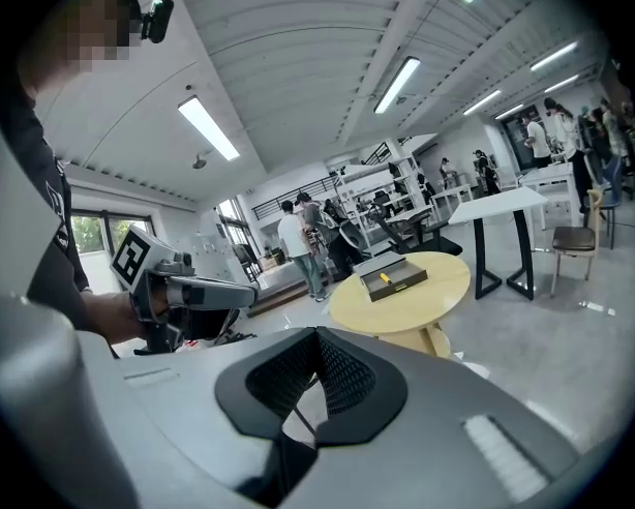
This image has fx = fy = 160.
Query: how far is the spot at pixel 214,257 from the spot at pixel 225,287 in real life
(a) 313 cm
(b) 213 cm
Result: (a)
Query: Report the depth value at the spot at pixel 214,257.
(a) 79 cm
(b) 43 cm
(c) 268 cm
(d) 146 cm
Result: (c)
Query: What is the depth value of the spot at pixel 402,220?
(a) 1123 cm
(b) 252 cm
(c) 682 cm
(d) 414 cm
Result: (b)
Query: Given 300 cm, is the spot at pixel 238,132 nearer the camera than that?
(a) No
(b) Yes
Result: (b)
